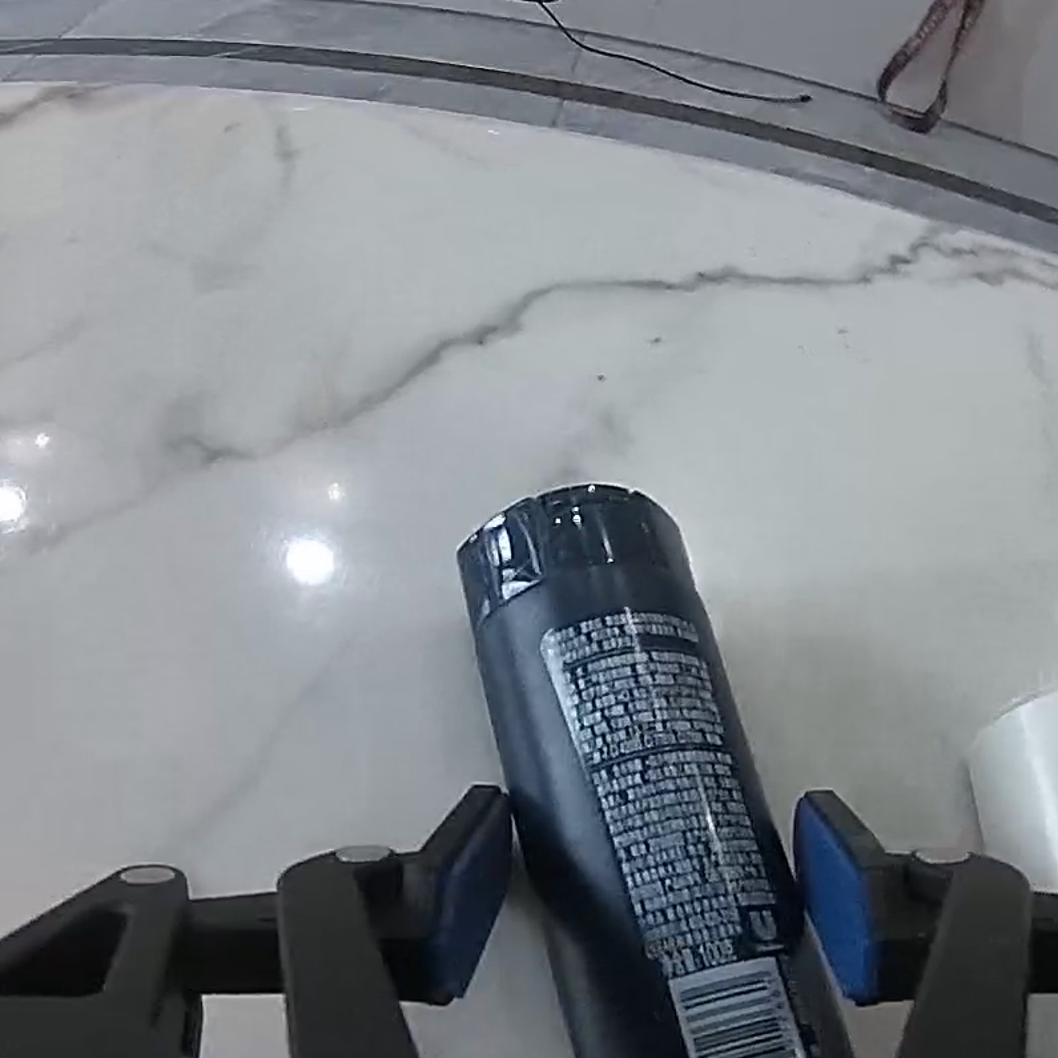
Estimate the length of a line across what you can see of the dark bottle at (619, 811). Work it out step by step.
True span ≈ 3.5 cm
Endpoints: (520, 840), (754, 773)
Span in pixels = √((754 − 520)² + (840 − 773)²) = 243 px
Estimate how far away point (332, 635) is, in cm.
18.1
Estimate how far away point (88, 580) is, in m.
0.175
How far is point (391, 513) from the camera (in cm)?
20.2
